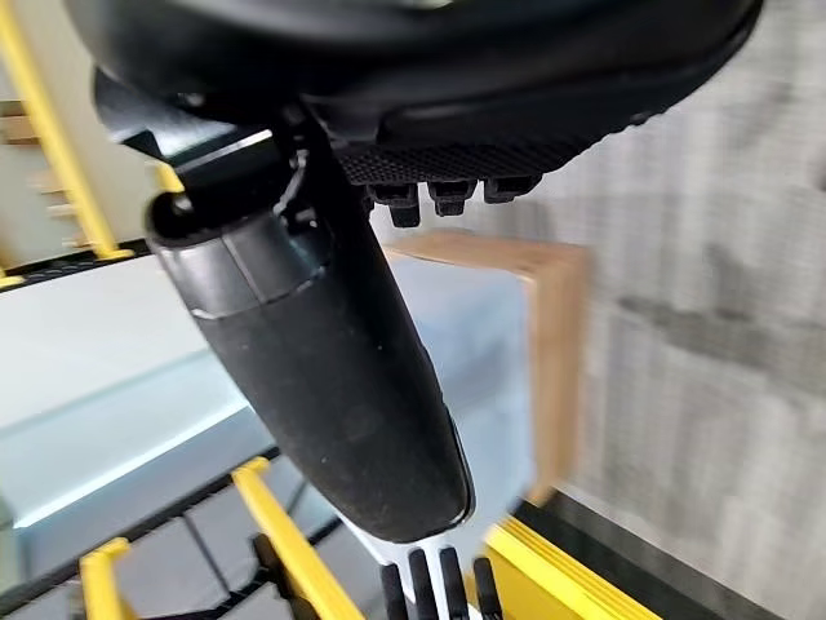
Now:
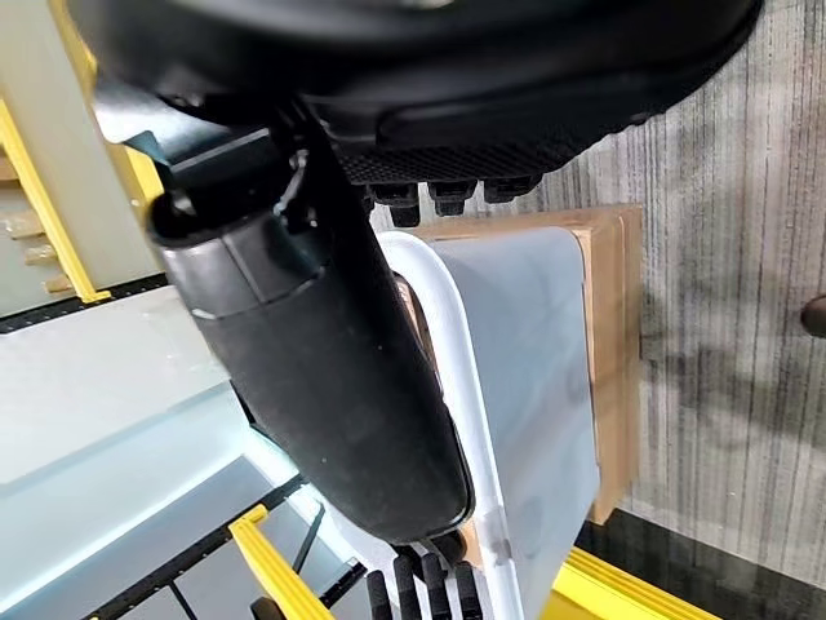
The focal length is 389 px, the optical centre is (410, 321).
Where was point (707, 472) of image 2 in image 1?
[630, 475]
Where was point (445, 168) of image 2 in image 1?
on the gripper
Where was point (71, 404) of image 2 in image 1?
[93, 351]
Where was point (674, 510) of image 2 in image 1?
[604, 499]
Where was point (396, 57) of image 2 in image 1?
on the gripper
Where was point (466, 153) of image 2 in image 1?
on the gripper
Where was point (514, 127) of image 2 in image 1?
on the gripper
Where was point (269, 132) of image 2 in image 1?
on the gripper
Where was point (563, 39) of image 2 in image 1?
on the gripper
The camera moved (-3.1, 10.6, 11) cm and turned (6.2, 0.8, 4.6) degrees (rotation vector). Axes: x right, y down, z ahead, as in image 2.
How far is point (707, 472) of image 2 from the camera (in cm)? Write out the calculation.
Match in image 1: (630, 475)
Lens distortion: small
Corrected for the turn = (630, 475) rotated by (-6.2, -0.8, -4.6) degrees = (647, 505)
Disparity in x = 647 - 707 = -60 px
Pixels from centre = 647 - 410 = 237 px
Depth = (focal length * move right - pixels from centre * move ahead) / disparity = (389 * (-3.1) - 237 * 11) / (-60) = (-1205.9 - 2607) / (-60) = -3812.9 / (-60) = 63.5 cm
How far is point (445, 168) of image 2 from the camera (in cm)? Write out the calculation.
Match in image 1: it moves with the camera, so can't triangulate
Depth ~ 7.7 cm
